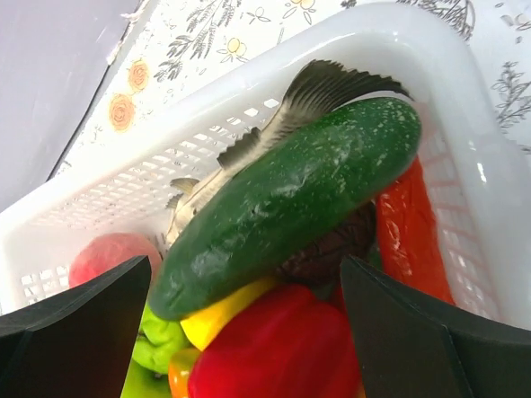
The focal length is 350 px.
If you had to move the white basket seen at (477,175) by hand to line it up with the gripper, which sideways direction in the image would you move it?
Left

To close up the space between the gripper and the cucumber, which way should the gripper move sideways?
Right

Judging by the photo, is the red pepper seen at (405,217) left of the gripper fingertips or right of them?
Right

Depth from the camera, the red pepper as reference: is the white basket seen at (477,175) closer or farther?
Closer

